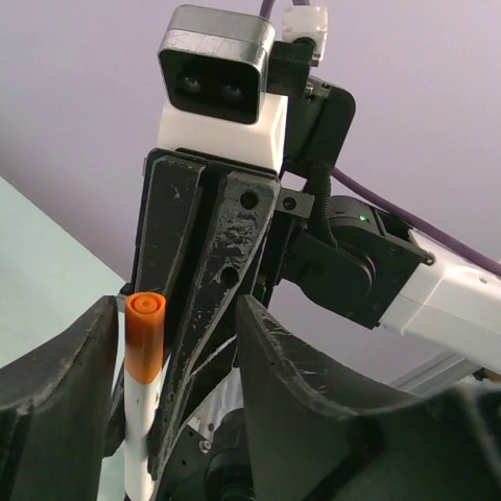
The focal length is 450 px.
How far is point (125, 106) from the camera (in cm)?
60.2
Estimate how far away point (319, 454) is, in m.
0.071
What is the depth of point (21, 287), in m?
0.506
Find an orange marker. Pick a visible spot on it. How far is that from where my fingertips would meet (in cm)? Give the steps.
Where the fingertips would meet: at (177, 305), depth ≈ 14.9 cm
Orange marker: at (146, 303), depth ≈ 13.7 cm
Forward = object depth - fingertip depth = 13.7 - 14.9 = -1.2 cm
Right of the fingertips ≈ -0.9 cm
Down from the fingertips ≈ -0.2 cm
Distance = √(forward² + right² + down²) = √((-1.2)² + (-0.9)² + (-0.2)²) = 1.5 cm
